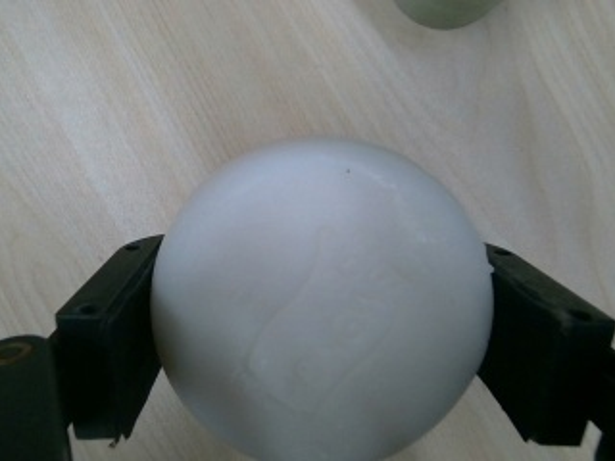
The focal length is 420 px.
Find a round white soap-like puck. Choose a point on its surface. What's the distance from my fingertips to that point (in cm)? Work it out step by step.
Where the fingertips would meet: pixel (301, 254), depth ≈ 11.2 cm
Round white soap-like puck: pixel (321, 306), depth ≈ 6.8 cm
Forward = object depth − fingertip depth = 6.8 − 11.2 = -4.4 cm
Right of the fingertips ≈ 0.0 cm
Down from the fingertips ≈ 0.6 cm
Distance = √(forward² + right² + down²) = √((-4.4)² + 0.0² + 0.6²) = 4.4 cm
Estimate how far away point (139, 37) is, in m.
0.150
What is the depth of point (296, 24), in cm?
14.7
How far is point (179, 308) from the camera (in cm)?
7.3
